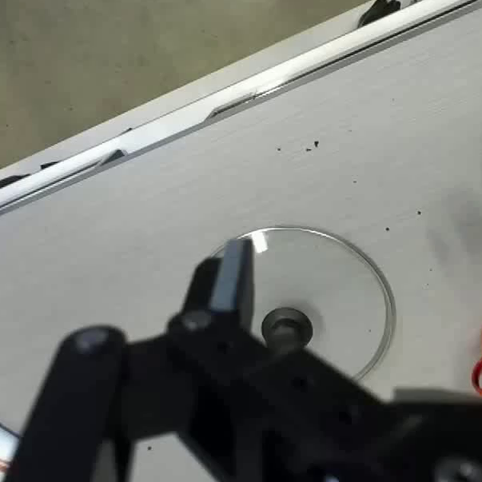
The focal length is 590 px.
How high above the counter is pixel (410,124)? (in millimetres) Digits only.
0
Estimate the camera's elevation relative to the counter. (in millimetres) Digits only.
611
